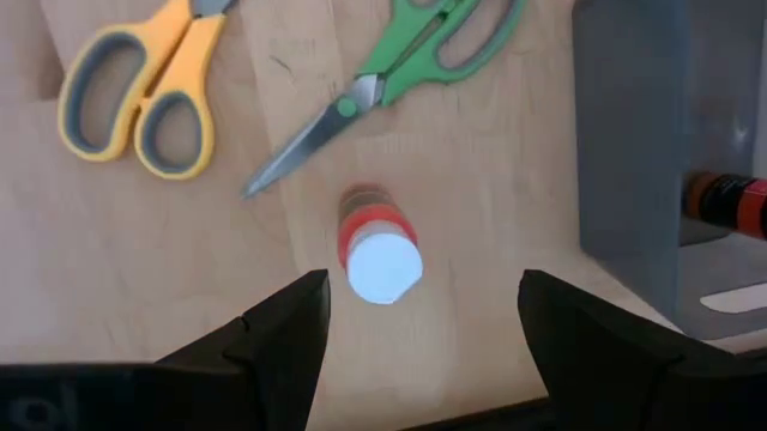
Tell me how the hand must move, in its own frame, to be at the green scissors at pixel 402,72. Left by 0.2 centimetres / up by 5.5 centimetres / forward by 12.3 centimetres
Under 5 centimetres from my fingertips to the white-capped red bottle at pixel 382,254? Yes
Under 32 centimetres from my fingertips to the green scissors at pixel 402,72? Yes
